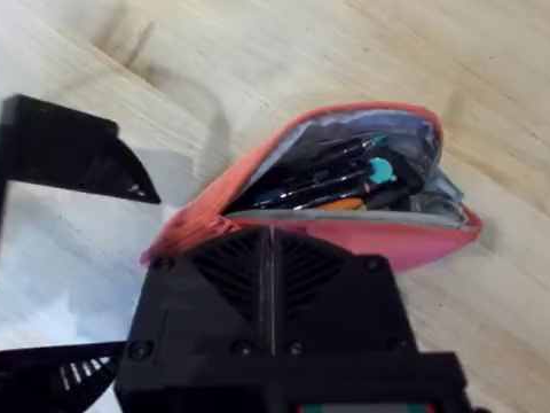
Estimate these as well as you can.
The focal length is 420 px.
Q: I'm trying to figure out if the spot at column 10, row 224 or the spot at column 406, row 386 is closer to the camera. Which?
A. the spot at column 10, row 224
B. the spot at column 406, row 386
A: B. the spot at column 406, row 386
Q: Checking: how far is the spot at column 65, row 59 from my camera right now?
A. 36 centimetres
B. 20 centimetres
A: A. 36 centimetres
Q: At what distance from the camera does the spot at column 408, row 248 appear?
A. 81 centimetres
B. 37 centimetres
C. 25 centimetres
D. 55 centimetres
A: C. 25 centimetres
